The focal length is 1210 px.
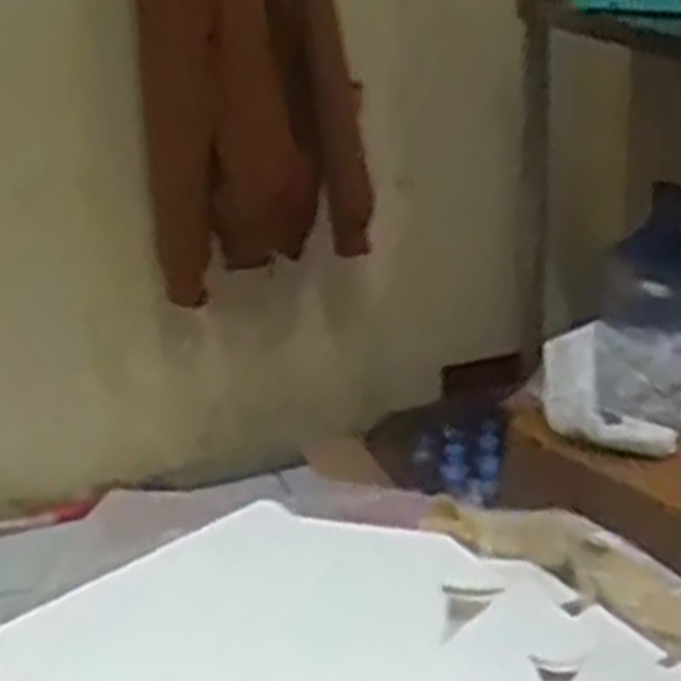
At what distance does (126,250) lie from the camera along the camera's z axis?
1833 mm

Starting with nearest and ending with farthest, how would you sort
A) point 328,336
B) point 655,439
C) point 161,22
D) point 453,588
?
point 453,588 < point 655,439 < point 161,22 < point 328,336

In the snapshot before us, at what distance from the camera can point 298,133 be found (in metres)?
1.834

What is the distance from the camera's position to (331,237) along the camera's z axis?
1.942 m

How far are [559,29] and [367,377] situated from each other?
0.672 metres

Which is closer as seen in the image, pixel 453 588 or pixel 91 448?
pixel 453 588

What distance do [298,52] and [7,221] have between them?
1.689 feet

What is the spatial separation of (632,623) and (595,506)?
0.724 metres

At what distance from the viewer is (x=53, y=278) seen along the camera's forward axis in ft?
6.140

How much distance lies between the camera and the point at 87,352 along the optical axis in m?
1.909

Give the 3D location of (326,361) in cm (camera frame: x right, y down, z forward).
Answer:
(-2.4, 3.6, 207.2)

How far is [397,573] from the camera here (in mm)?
617

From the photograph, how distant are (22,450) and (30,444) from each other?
1.6cm

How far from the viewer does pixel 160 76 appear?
1.707 meters

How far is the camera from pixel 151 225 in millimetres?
1799

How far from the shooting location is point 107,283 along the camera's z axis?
6.101 feet

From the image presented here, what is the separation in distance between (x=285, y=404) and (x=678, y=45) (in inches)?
35.51

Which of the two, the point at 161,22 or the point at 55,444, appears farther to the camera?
the point at 55,444

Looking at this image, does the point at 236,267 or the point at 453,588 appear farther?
the point at 236,267

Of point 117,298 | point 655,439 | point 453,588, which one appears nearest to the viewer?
point 453,588

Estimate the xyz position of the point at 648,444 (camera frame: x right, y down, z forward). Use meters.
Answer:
(0.319, 0.108, 1.236)

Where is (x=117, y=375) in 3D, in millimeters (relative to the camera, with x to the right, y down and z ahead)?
(-348, 55, 1917)

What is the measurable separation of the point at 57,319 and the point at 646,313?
90.1 centimetres
